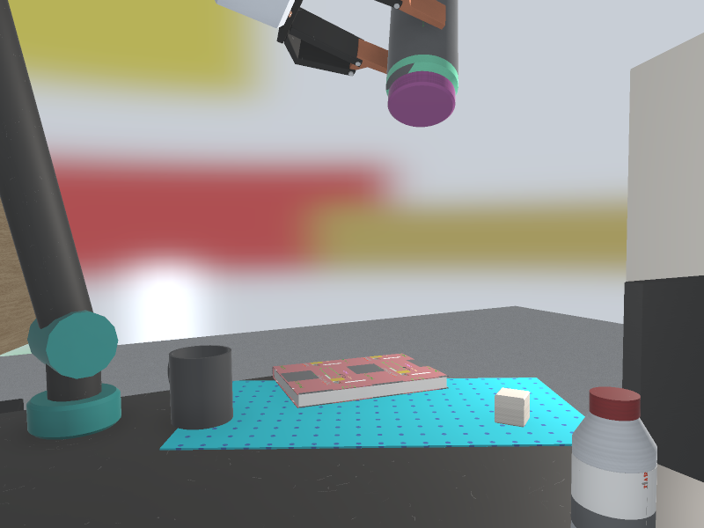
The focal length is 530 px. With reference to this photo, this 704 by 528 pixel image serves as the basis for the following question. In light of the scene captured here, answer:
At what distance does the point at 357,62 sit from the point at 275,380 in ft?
1.471

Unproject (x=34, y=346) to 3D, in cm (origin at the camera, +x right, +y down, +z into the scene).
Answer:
(-33.9, 8.8, 56.6)

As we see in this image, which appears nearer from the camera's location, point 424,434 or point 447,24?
point 447,24

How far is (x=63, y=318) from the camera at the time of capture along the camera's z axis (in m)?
0.545

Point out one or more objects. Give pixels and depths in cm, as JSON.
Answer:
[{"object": "bottle", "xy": [613, 464], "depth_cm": 32.7}, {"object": "mug", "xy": [201, 386], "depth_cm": 56.3}, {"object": "book", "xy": [355, 379], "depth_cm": 68.7}, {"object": "block", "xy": [512, 407], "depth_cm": 56.4}]

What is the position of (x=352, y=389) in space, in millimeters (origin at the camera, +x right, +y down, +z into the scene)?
(1, 155, 655)

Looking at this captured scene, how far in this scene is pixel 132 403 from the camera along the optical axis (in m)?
0.661

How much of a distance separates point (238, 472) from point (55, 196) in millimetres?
336

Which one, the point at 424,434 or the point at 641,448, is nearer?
the point at 641,448

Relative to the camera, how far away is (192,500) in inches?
16.56

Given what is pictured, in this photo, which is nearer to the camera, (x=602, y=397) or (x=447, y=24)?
(x=602, y=397)

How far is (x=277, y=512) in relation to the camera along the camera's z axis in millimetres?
401

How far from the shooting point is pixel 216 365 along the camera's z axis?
0.571 metres

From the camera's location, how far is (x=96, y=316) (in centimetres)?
56.4

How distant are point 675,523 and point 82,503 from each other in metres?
0.445

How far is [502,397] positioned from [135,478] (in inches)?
14.51

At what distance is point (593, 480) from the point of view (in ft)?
1.098

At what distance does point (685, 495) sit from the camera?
420mm
